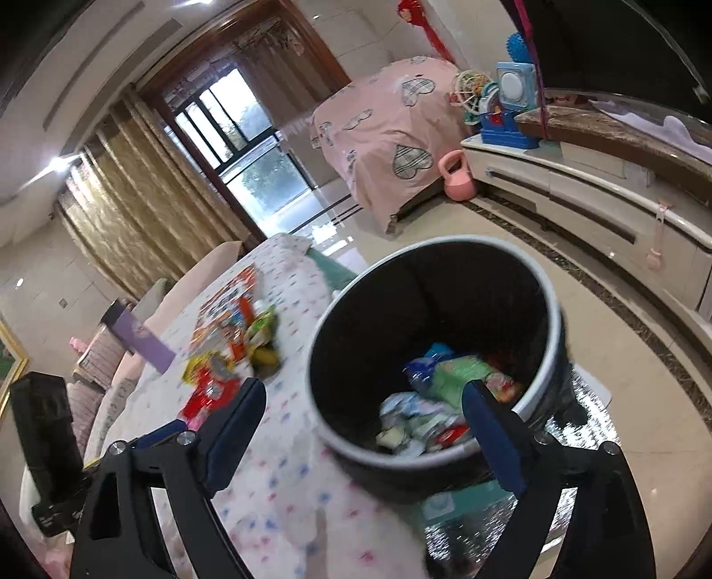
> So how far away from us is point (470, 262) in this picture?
23.4 centimetres.
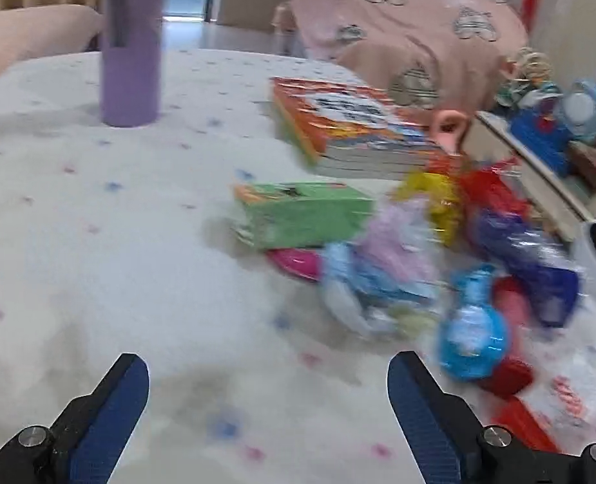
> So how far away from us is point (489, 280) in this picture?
26.3 centimetres.
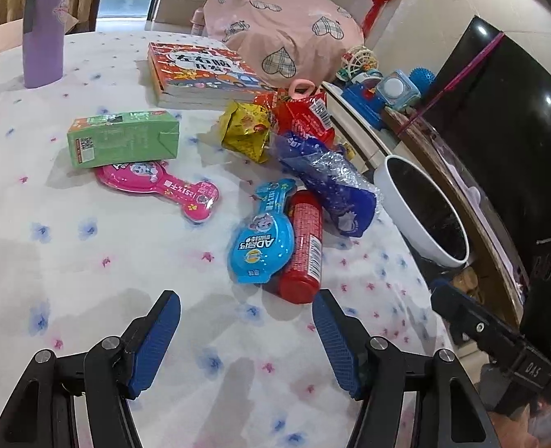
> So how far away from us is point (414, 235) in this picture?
27.3 centimetres.
